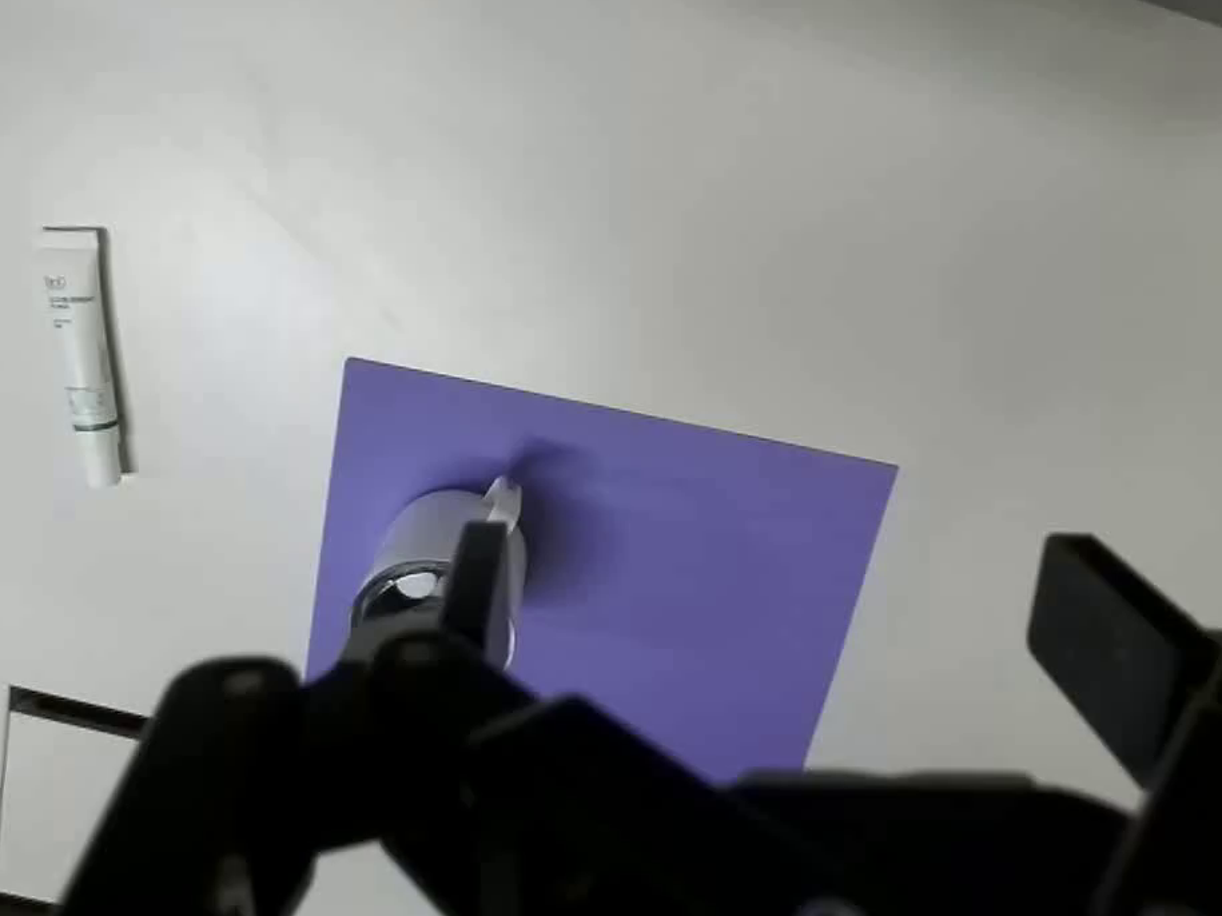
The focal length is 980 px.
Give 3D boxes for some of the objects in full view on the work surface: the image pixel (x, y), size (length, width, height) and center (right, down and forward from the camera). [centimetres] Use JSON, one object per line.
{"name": "white cosmetic tube", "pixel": [68, 261], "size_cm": [14.1, 3.1, 1.9], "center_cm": [-29.1, -5.4, 53.5]}

